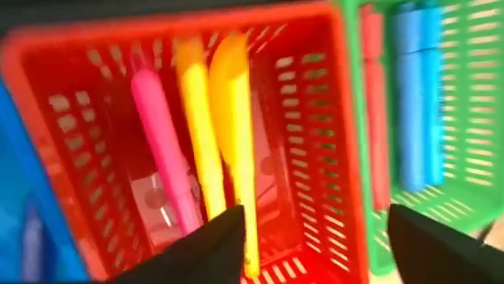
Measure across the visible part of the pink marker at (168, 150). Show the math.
Actual size ≈ 1.1 cm
Edge pixels: (153, 156), (178, 147)
Apparent size = √((178 − 153)² + (156 − 147)²) = 27 px
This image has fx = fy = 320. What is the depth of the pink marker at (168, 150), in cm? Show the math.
Depth = focal length × actual size / apparent size = 320 × 1.1 / 27 = 13.0 cm
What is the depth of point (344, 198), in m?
0.16
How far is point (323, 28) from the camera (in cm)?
13.0
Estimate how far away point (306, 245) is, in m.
0.20
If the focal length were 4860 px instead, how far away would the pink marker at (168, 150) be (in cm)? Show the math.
Depth = focal length × actual size / apparent size = 4860 × 1.1 / 27 = 198.0 cm
